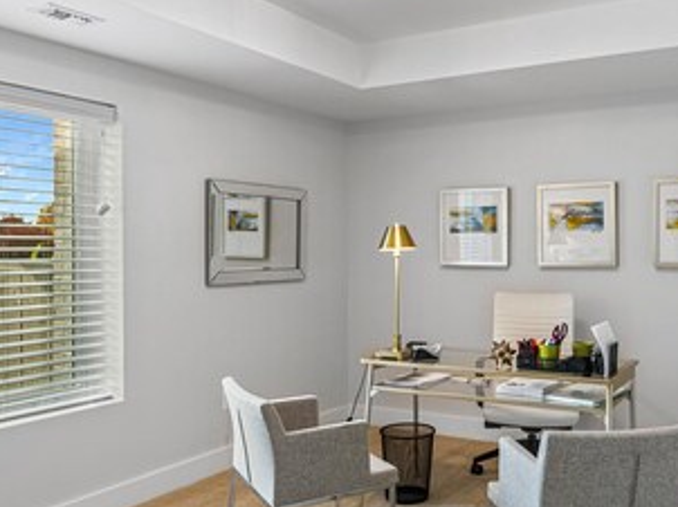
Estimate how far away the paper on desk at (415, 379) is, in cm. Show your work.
Opposite edges: (380, 382), (449, 380)
True span ≈ 35.5 cm
Span in pixels = √((449 − 380)² + (382 − 380)²) = 69 px
Focal length ≈ 730 px
Distance = focal length × true span / span in pixels = 730 × 35.5 / 69 = 375.6 cm
